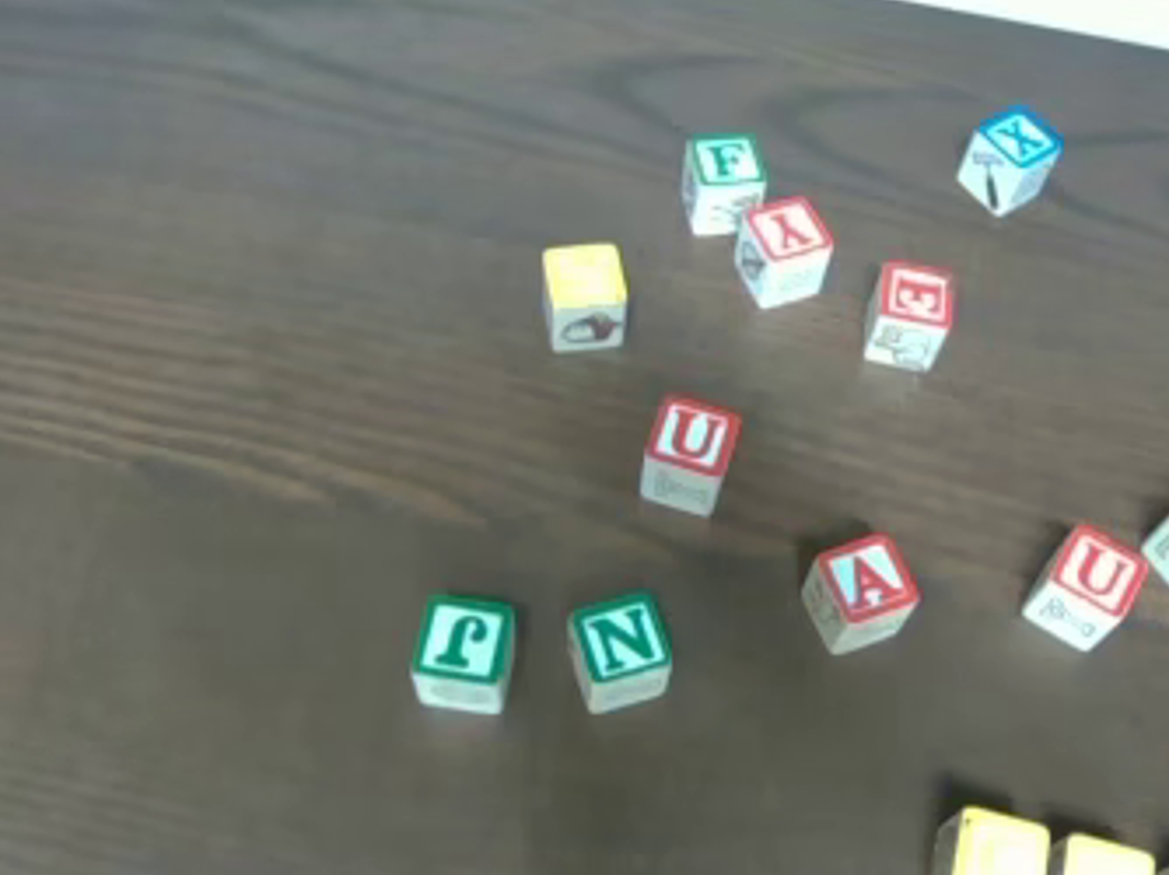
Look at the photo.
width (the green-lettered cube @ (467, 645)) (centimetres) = 3
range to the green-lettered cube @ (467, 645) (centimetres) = 38
